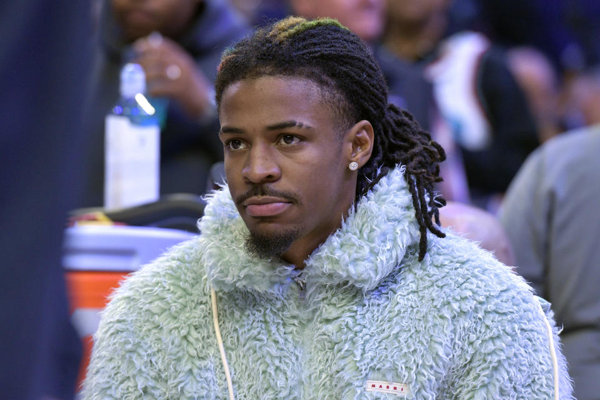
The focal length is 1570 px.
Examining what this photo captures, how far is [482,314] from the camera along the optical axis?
3.44 metres

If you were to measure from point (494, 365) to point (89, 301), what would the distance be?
1.64 m

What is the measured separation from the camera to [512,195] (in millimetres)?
6500

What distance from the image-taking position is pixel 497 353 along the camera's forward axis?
11.0ft

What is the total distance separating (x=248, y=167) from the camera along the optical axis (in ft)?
11.4

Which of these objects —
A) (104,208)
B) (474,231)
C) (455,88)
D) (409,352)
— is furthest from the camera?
(455,88)

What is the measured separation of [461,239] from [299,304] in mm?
433

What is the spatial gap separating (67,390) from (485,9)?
925 cm

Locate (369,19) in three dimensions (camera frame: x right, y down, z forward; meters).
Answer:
(0.34, -0.89, 7.70)

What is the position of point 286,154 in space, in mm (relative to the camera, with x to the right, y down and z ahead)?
(-30, -102, 3477)

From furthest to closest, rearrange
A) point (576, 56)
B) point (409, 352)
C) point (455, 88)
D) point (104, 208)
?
1. point (576, 56)
2. point (455, 88)
3. point (104, 208)
4. point (409, 352)

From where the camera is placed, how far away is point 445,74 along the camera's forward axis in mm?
8102

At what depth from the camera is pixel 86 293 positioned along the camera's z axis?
4648mm

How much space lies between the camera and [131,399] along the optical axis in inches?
137

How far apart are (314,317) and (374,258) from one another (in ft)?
0.78

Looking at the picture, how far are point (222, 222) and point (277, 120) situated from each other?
461 mm

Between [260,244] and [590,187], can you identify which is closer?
[260,244]

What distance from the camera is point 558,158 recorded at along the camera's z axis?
20.7 feet

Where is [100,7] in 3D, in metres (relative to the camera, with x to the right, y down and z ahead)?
(-0.81, -0.78, 6.40)

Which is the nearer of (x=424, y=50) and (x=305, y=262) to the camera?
(x=305, y=262)

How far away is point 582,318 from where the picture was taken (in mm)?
5812

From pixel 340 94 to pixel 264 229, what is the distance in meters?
0.36

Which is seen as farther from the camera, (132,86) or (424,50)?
(424,50)
